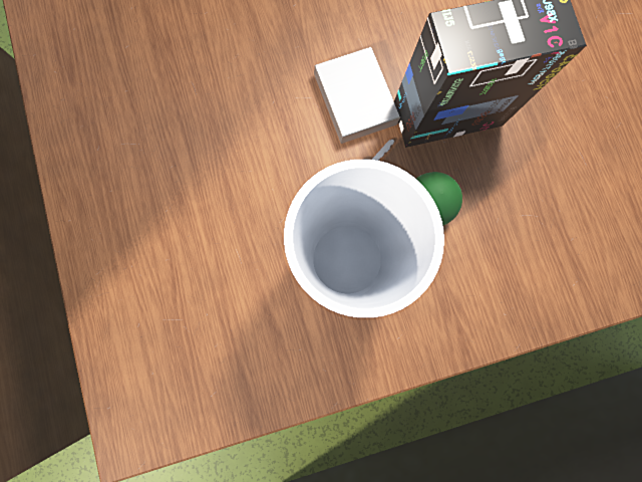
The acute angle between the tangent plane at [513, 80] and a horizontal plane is 90°.
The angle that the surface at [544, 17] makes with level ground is 0°.
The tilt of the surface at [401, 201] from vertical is 5°.
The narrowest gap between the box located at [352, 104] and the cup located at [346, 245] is 7 cm.
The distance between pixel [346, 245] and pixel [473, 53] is 17 cm.
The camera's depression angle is 81°.
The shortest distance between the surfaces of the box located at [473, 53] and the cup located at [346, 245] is 7 cm.
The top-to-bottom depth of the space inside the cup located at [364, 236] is 12 cm.
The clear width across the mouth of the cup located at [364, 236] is 8 cm.
